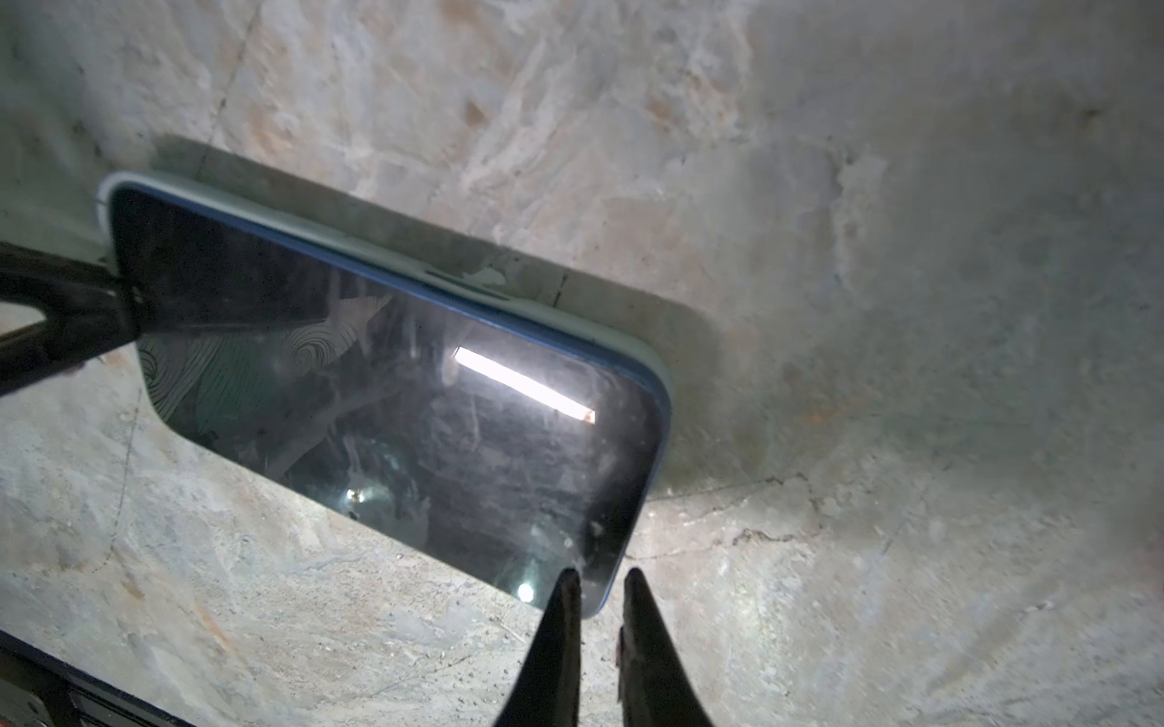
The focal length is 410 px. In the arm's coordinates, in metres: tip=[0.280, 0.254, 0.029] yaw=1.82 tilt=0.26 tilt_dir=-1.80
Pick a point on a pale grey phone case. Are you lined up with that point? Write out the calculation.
Pale grey phone case: pixel (377, 258)
Spot straight below the gripper: (600, 569)
Offset right in the picture ≈ -0.054 m
Offset up in the picture ≈ 0.067 m
Picture right, in the arm's axes = (cos(yaw), sin(yaw)) = (cos(1.82), sin(1.82)) = (-0.247, 0.969)
Picture up, in the arm's axes = (-sin(yaw), cos(yaw)) = (-0.969, -0.247)
Move = offset right × picture right + offset up × picture up = -0.054 × (-0.247, 0.969) + 0.067 × (-0.969, -0.247) = (-0.052, -0.069) m
Goal = tip + move = (0.280, 0.254) + (-0.052, -0.069) = (0.228, 0.185) m
Distance to move = √((-0.052)² + (-0.069)²) = 0.086 m
Lined up (within 0.02 m)? 0.086 ≥ 0.02, so no
